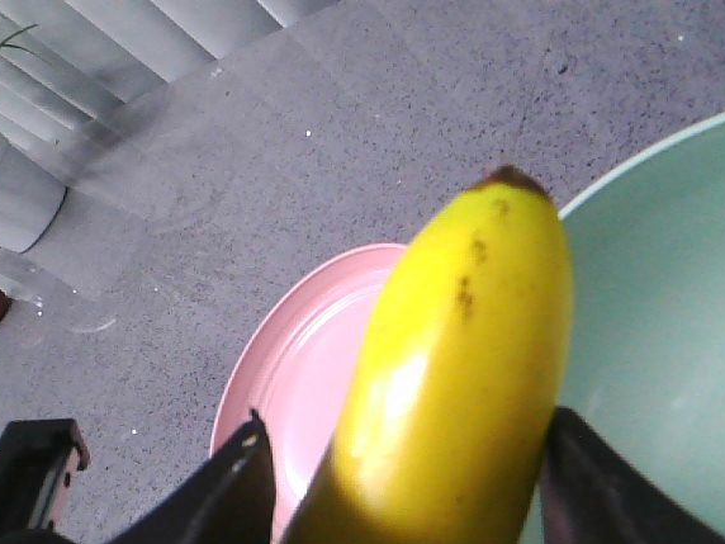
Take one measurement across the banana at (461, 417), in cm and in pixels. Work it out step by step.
Real span ≈ 3.3 cm
Opposite edges: (354, 374), (541, 450)
Apparent span = √((541 - 354)² + (450 - 374)²) = 202 px
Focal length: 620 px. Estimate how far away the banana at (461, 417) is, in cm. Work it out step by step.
Distance = focal length × real span / apparent span = 620 × 3.3 / 202 = 10.1 cm
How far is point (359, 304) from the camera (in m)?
0.40
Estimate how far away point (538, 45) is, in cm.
42.2
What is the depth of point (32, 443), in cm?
16.9
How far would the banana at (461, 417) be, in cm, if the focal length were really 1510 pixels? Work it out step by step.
Distance = focal length × real span / apparent span = 1510 × 3.3 / 202 = 24.7 cm
